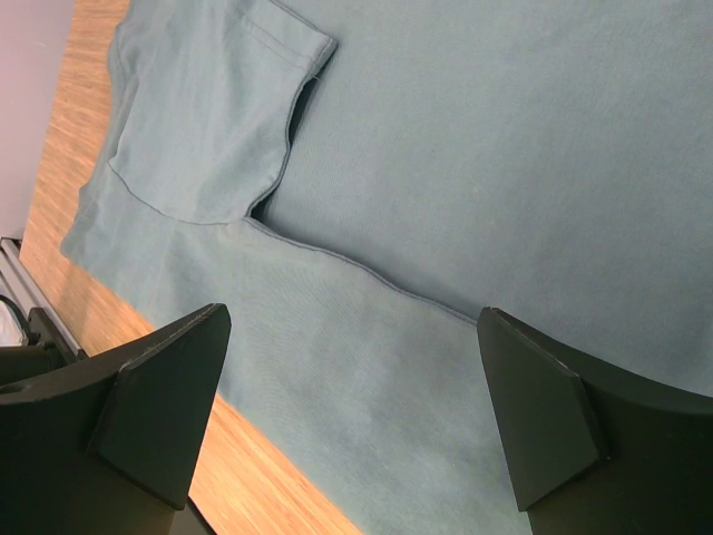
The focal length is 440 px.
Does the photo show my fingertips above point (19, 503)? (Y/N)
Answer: Y
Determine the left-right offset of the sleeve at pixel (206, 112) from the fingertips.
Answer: Left by 4 inches
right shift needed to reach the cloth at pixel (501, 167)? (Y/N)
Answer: Y
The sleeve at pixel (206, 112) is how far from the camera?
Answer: 12 inches
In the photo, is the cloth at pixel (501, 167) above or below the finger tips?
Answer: Above
